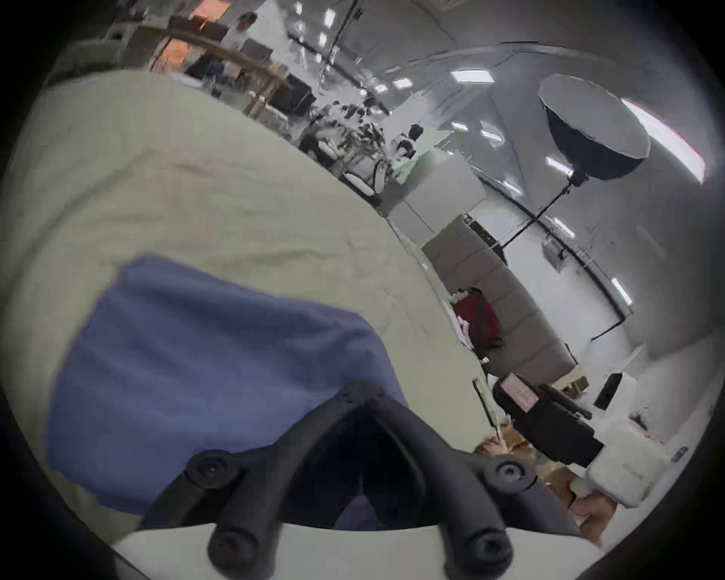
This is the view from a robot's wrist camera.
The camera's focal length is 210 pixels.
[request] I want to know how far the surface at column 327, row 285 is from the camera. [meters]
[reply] Estimated at 0.322m.
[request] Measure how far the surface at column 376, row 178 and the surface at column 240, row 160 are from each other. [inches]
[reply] Around 112.9in.
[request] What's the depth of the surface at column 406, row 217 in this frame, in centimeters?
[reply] It's roughly 330.4cm from the lens.
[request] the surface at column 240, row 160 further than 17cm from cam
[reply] Yes
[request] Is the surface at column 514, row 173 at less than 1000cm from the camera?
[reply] Yes
